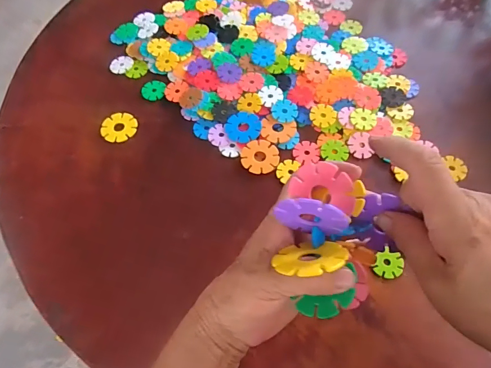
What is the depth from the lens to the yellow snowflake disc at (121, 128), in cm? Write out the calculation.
Edges: (100, 127), (138, 127)
True size across the line of sight ~ 4.7 cm
Apparent size = 138 - 100 = 38 px
Focal length ~ 370 px
Distance from the camera = focal length * true size / apparent size = 370 * 4.7 / 38 = 45.8 cm
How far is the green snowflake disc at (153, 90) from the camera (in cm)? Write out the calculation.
Edges: (140, 90), (165, 90)
True size across the line of sight ~ 3.2 cm
Apparent size = 165 - 140 = 25 px
Distance from the camera = focal length * true size / apparent size = 370 * 3.2 / 25 = 47.4 cm
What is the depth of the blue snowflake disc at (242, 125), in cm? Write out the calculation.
Edges: (223, 127), (261, 127)
True size across the line of sight ~ 4.6 cm
Apparent size = 261 - 223 = 38 px
Distance from the camera = focal length * true size / apparent size = 370 * 4.6 / 38 = 44.8 cm
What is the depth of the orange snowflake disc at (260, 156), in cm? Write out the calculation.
Edges: (240, 156), (279, 156)
True size across the line of sight ~ 4.6 cm
Apparent size = 279 - 240 = 39 px
Distance from the camera = focal length * true size / apparent size = 370 * 4.6 / 39 = 43.6 cm
